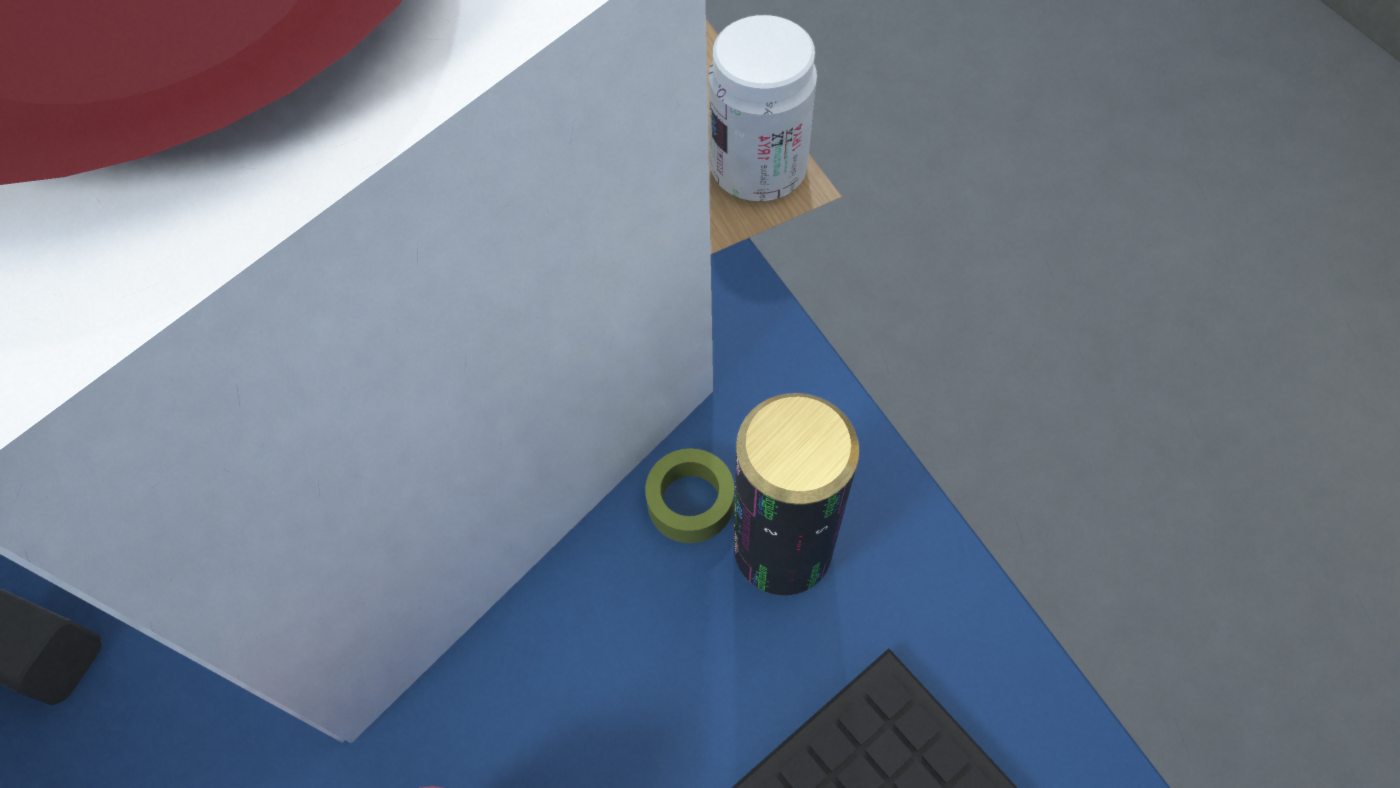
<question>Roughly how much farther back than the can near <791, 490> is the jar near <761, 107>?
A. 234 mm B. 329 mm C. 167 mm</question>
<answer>C</answer>
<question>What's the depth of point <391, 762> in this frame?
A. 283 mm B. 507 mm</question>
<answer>B</answer>
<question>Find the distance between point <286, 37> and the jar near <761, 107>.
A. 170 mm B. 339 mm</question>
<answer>B</answer>
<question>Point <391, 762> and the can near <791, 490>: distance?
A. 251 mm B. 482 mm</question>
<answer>A</answer>
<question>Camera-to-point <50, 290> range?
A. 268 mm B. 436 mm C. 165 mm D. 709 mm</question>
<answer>A</answer>
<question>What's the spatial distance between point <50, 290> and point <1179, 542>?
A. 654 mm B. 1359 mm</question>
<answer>B</answer>
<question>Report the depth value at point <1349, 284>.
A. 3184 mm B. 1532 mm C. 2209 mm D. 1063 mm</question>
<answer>B</answer>
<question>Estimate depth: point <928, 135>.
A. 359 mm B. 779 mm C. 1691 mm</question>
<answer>C</answer>
